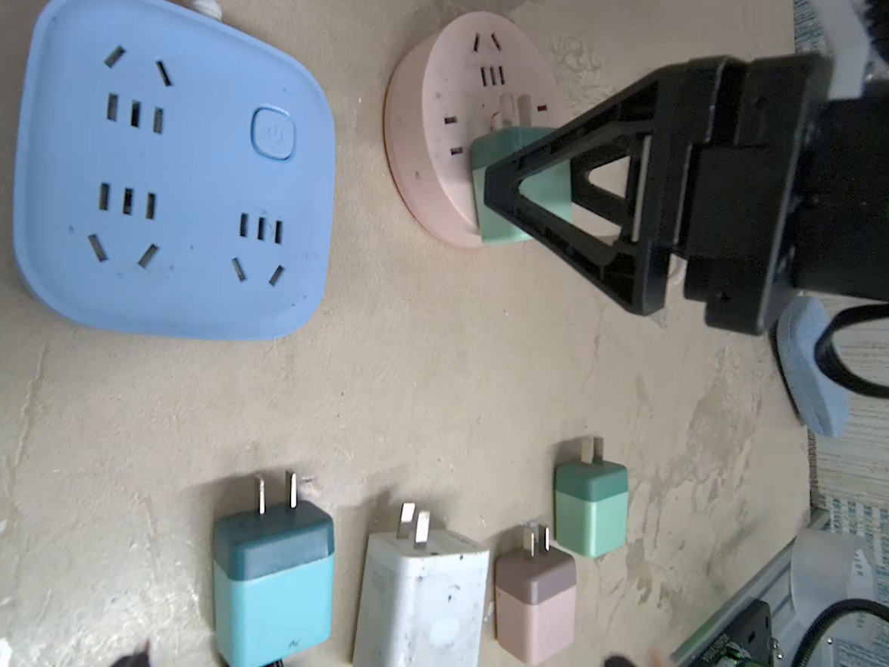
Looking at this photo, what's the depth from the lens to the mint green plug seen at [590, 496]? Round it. 0.30 m
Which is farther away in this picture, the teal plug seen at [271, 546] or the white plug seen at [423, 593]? The white plug
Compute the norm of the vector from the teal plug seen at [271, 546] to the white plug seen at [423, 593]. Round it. 0.07 m
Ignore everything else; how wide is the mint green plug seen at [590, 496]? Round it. 0.05 m
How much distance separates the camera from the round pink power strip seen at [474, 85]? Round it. 0.25 m
